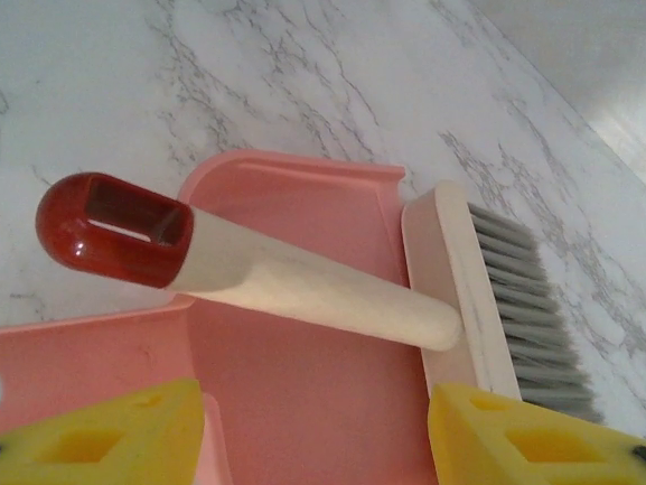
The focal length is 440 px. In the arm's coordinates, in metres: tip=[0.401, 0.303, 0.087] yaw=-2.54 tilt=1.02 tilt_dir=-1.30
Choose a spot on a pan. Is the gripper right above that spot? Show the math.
Pan: at (293, 374)
Where the gripper would land: (220, 428)
Error right in the image ≈ 0.027 m
Error up in the image ≈ 0.020 m
Image right, in the arm's axes = (cos(yaw), sin(yaw)) = (cos(-2.54), sin(-2.54)) = (-0.824, -0.566)
Image up, in the arm's axes = (-sin(yaw), cos(yaw)) = (0.566, -0.824)
Move = error right × image right + error up × image up = 0.027 × (-0.824, -0.566) + 0.020 × (0.566, -0.824) = (-0.011, -0.032) m
Goal = tip + move = (0.401, 0.303) + (-0.011, -0.032) = (0.390, 0.271) m
Length of the move = √((-0.011)² + (-0.032)²) = 0.034 m
Lined up (within 0.02 m)? 0.034 ≥ 0.02, so no
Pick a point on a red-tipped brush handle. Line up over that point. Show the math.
Red-tipped brush handle: at (281, 273)
Where the gripper would land: (220, 428)
Error right in the image ≈ -0.002 m
Error up in the image ≈ 0.036 m
Image right, in the arm's axes = (cos(yaw), sin(yaw)) = (cos(-2.54), sin(-2.54)) = (-0.824, -0.566)
Image up, in the arm's axes = (-sin(yaw), cos(yaw)) = (0.566, -0.824)
Move = error right × image right + error up × image up = -0.002 × (-0.824, -0.566) + 0.036 × (0.566, -0.824) = (0.022, -0.029) m
Goal = tip + move = (0.401, 0.303) + (0.022, -0.029) = (0.423, 0.274) m
Length of the move = √(0.022² + (-0.029)²) = 0.036 m
Lined up to begin with (within 0.02 m)? 0.036 ≥ 0.02, so no
